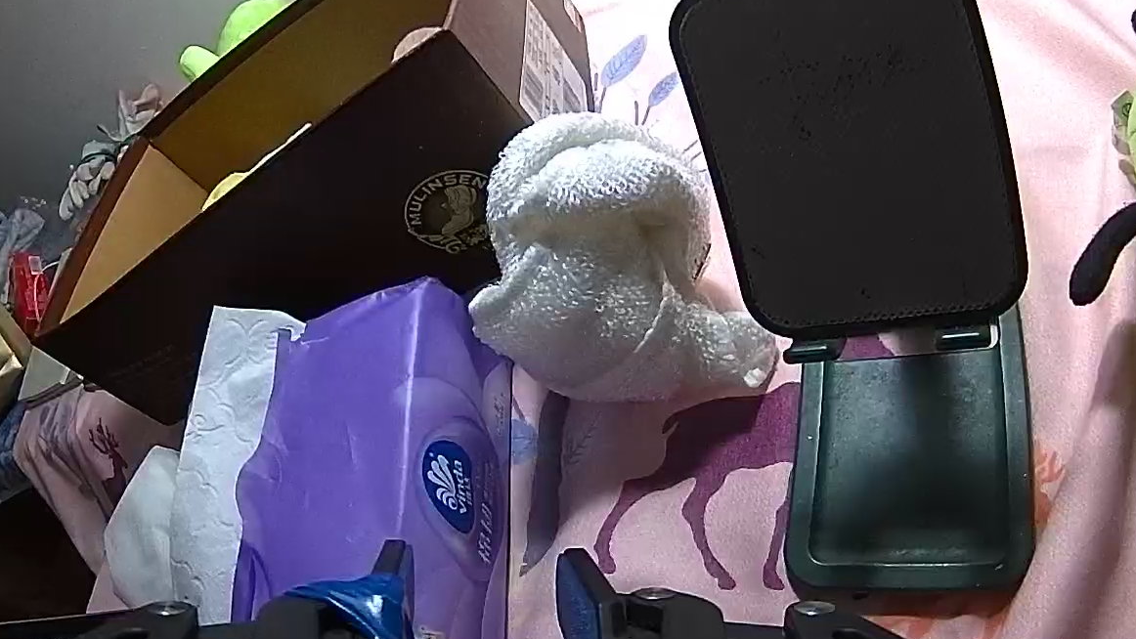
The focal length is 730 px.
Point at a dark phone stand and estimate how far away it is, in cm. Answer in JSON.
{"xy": [864, 153], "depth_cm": 13.8}
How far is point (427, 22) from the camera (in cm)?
42.7
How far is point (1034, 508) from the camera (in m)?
0.152
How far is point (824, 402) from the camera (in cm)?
20.3
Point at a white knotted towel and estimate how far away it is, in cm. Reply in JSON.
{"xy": [611, 265], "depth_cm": 20.8}
